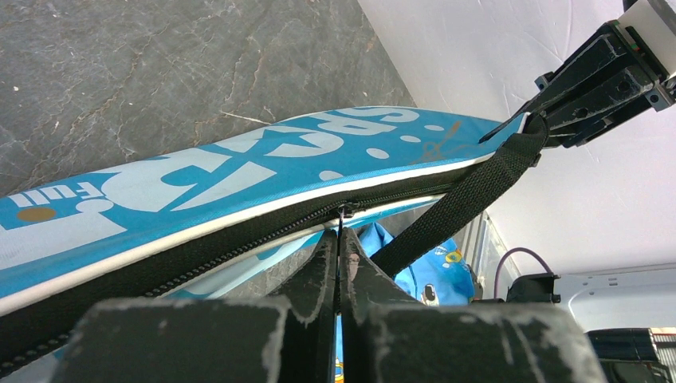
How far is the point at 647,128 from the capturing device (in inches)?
22.47

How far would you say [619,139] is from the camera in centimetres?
59.8

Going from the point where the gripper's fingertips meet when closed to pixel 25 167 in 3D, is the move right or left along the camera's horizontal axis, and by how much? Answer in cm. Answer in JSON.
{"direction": "left", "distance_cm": 18.6}

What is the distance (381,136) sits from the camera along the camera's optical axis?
30.0cm

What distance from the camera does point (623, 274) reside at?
1.439 ft

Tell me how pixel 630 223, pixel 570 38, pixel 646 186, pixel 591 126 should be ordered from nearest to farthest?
pixel 591 126 < pixel 570 38 < pixel 646 186 < pixel 630 223

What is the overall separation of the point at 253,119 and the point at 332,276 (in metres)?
0.282

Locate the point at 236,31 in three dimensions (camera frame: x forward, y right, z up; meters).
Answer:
(0.358, -0.112, 0.168)

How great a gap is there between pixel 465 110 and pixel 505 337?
27.52 inches

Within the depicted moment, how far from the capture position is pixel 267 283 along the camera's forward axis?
0.999 ft

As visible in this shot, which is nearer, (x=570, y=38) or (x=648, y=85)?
(x=648, y=85)

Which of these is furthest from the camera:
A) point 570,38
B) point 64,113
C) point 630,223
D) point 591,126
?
point 630,223

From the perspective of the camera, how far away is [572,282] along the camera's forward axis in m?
0.463

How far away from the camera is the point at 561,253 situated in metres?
0.777

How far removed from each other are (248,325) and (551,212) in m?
0.832

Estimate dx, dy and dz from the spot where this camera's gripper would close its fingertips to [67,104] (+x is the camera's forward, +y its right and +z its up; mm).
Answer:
(77, -181, 77)

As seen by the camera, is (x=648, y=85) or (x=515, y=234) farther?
(x=515, y=234)

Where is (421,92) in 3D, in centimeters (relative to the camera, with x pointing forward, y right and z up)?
(68.3, 15.4, 19.7)

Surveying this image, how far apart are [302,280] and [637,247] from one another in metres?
0.867

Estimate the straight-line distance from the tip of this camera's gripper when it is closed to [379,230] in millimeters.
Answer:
278

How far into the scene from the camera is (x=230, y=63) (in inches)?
13.43

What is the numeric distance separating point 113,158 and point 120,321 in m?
0.251

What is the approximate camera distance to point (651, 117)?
559 millimetres

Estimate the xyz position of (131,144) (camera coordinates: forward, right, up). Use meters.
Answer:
(0.249, -0.155, 0.035)

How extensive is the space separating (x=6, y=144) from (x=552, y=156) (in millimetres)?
759

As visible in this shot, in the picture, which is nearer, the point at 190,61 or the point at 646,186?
the point at 190,61

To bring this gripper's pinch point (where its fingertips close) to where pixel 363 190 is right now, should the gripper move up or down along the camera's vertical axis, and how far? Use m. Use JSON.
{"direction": "up", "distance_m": 0.020}
